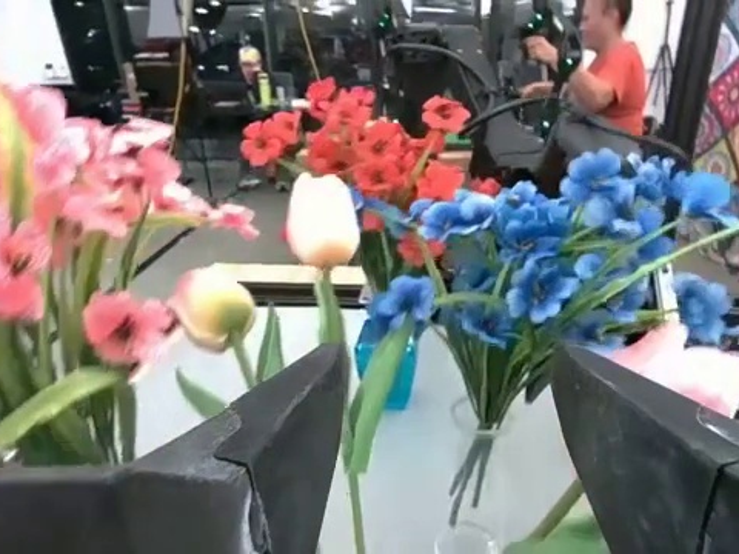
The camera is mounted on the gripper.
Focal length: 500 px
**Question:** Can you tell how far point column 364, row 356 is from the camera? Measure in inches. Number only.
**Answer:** 21.7

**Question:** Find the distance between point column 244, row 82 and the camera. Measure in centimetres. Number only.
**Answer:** 407.1

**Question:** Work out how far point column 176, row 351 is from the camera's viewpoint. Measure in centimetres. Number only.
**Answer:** 71.8

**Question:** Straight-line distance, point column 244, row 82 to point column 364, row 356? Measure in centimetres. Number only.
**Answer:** 401.0

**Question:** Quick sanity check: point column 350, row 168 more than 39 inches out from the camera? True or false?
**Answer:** false

